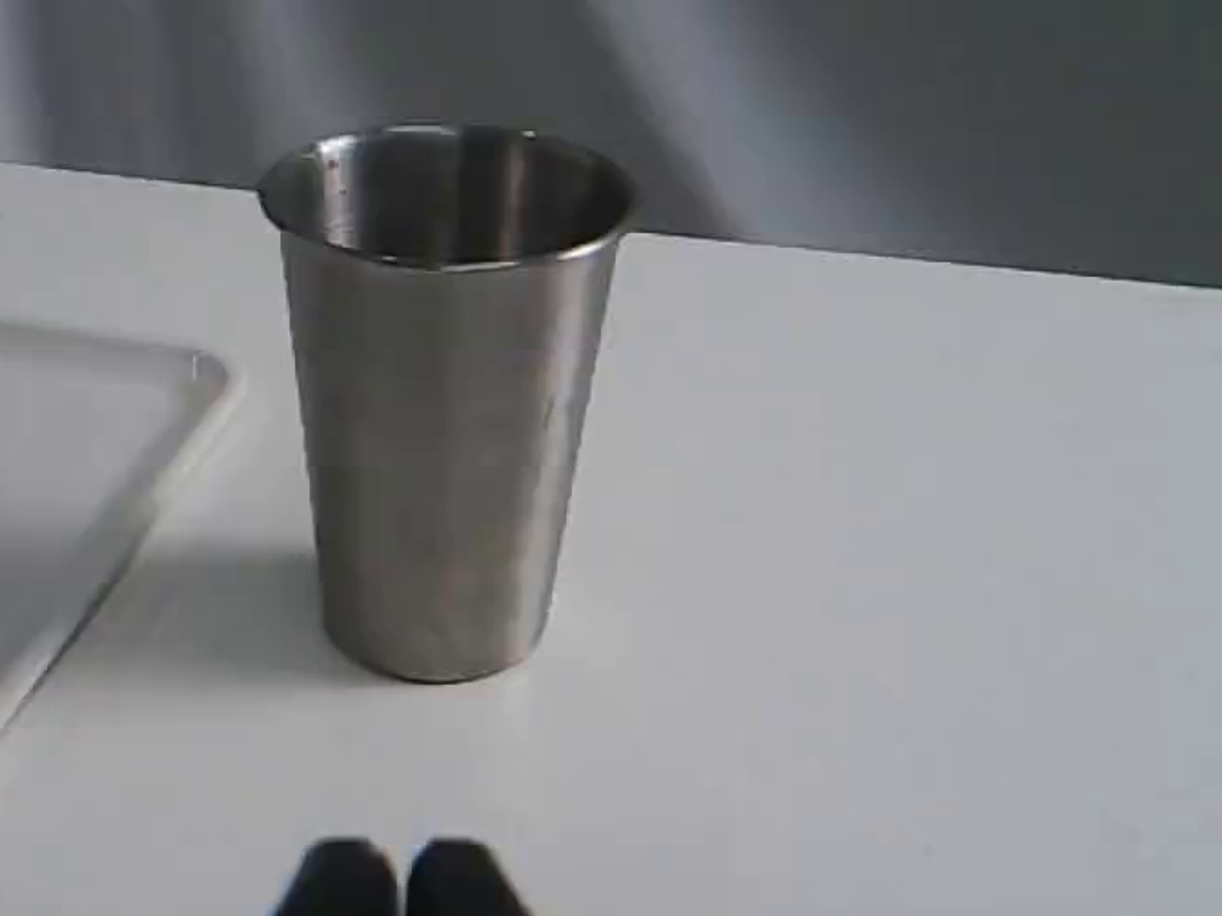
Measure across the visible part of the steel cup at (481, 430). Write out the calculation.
Real span ~ 14.2 cm
Edge pixels: (435, 126), (517, 664)
Span in the image = sqrt((517 - 435)**2 + (664 - 126)**2) = 544 px
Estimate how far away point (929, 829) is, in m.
0.386
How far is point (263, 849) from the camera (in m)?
0.371
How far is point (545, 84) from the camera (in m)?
1.132
